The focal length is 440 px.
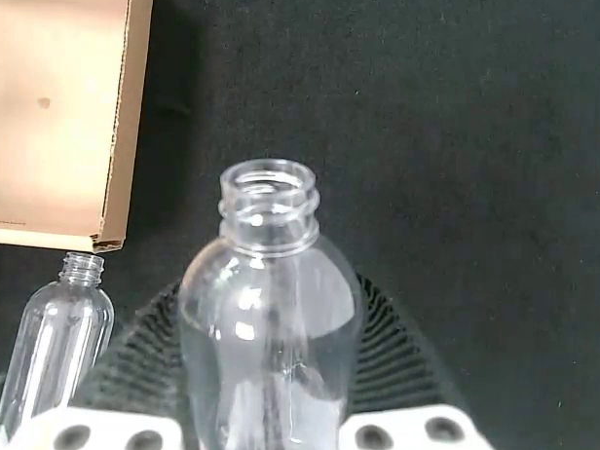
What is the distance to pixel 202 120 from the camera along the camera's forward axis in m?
0.252

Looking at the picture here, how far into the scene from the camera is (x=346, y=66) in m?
0.263

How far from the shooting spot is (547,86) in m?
0.278

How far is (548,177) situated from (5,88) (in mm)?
320

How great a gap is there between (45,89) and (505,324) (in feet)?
0.982

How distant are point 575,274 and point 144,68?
28.3 centimetres

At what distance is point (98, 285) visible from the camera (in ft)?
0.799

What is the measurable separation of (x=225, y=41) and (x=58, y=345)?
0.183m

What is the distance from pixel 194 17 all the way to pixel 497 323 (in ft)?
0.838

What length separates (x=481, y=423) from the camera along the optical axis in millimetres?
273

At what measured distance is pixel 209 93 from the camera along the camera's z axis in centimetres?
25.3

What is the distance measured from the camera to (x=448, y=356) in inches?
10.66

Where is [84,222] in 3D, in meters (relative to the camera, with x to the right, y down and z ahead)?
(-0.118, -0.001, 0.242)

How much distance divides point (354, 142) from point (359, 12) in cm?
7.7

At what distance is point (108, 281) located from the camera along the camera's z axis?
24.5 cm

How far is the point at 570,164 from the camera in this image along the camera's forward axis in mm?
280

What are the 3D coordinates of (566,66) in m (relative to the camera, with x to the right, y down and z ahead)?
(0.166, -0.099, 0.280)

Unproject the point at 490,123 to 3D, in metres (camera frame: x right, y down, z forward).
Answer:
(0.116, -0.062, 0.274)
